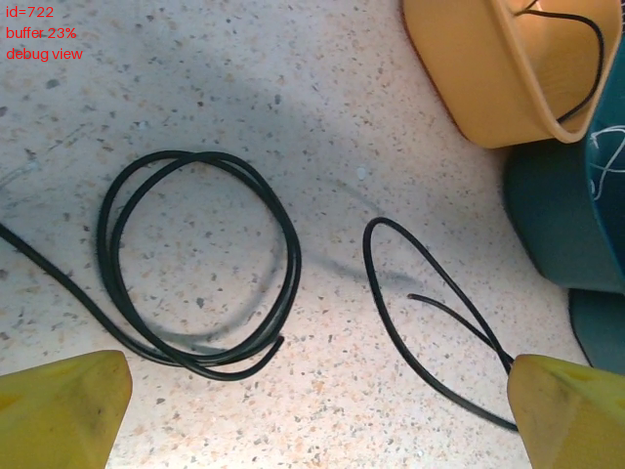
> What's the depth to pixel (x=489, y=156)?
About 31.1 centimeters.
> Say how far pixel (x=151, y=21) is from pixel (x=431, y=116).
About 18.6 centimeters.
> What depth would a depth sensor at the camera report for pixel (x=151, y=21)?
About 15.6 centimeters.
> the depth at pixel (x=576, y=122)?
About 26.5 centimeters.
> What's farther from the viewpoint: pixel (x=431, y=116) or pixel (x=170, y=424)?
Pixel (x=431, y=116).
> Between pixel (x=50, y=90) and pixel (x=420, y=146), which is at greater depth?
Pixel (x=420, y=146).
